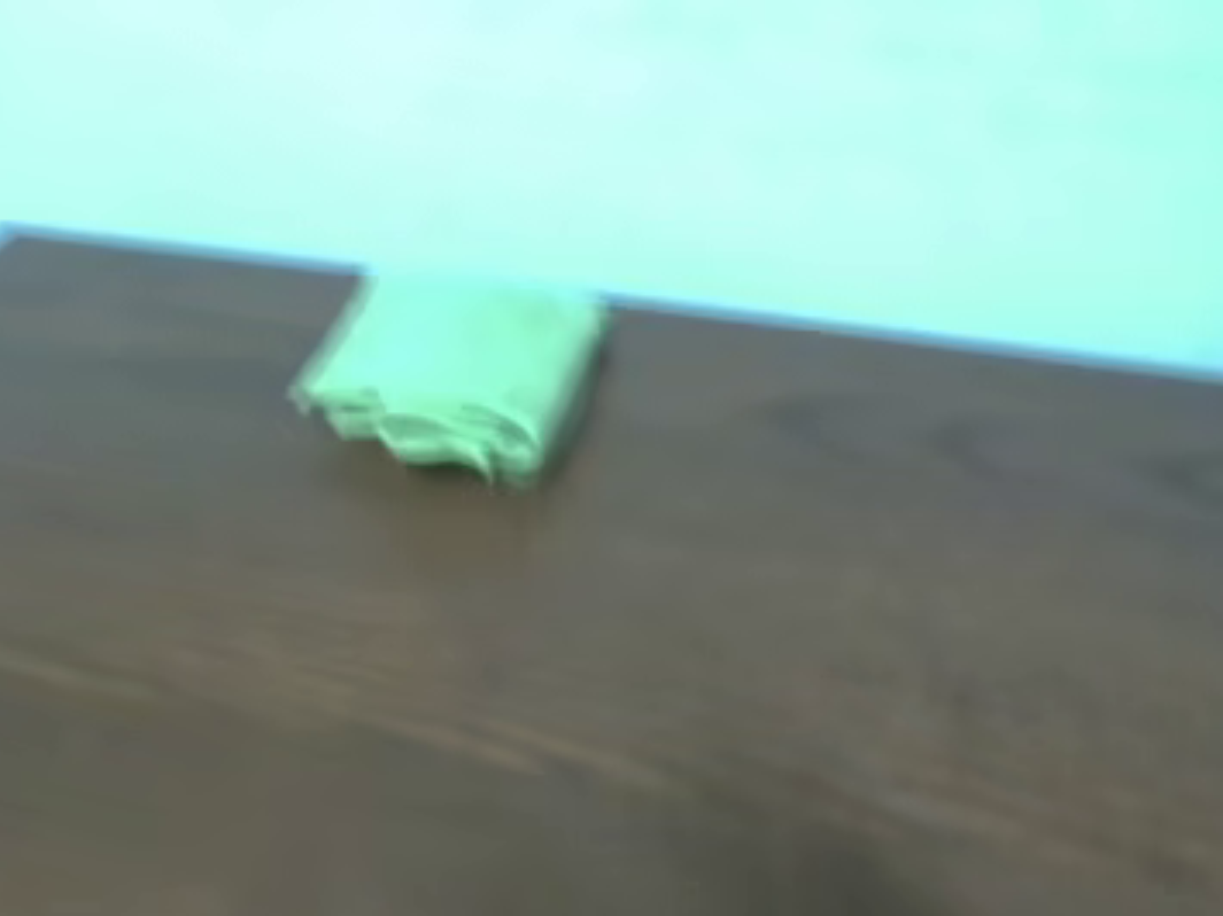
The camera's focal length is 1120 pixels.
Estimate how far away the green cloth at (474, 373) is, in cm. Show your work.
Real size ≈ 13.1 cm
Endpoints: (325, 344), (575, 394)
Size in pixels = sqrt((575 - 325)^2 + (394 - 344)^2) = 255 px
Depth = focal length * real size / size in pixels = 1120 * 13.1 / 255 = 57.5 cm
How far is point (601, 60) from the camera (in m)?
0.601
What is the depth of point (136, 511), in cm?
52.4
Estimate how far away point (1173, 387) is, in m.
0.612
